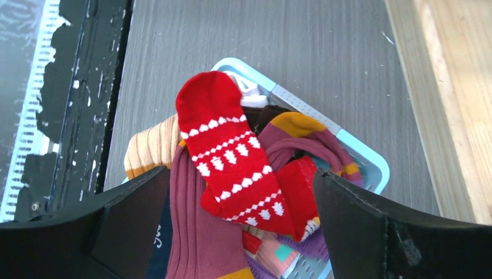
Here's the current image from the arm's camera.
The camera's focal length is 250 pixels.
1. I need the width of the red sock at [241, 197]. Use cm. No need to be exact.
6 cm
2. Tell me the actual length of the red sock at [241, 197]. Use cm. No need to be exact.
15 cm
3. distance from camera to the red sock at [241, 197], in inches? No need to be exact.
9 in
